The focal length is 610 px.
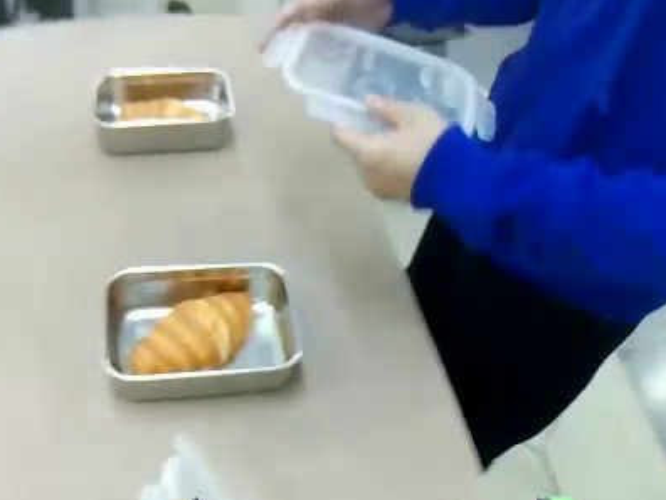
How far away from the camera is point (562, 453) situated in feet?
5.180

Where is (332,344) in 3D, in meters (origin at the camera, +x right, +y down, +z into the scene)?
(-0.001, 0.097, 0.623)

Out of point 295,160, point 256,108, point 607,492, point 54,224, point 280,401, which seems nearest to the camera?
point 280,401

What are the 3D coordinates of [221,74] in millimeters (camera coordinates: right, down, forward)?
(-158, -253, 842)

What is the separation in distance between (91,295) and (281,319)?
0.677 feet

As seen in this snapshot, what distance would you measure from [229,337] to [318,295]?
0.422ft

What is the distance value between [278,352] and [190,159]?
0.317 meters

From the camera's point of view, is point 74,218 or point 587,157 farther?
point 74,218

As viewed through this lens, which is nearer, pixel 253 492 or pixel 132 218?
pixel 253 492

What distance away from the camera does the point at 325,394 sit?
58.2cm

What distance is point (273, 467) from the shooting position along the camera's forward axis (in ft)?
1.709

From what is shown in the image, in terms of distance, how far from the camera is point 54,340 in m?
0.569

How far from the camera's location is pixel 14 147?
2.471 feet

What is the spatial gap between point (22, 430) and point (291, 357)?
265mm

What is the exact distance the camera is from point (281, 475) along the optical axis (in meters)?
0.515

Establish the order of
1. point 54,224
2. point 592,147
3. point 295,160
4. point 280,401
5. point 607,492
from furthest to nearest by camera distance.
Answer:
point 607,492 > point 295,160 > point 54,224 > point 280,401 > point 592,147

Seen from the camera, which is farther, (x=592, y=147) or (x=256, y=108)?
(x=256, y=108)

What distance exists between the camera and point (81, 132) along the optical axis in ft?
2.599

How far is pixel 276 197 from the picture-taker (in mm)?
760

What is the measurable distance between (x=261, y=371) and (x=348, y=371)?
0.345 ft

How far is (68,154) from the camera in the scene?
756 mm

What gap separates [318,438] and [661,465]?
1.540 metres

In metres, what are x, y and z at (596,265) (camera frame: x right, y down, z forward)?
(0.199, 0.008, 0.433)
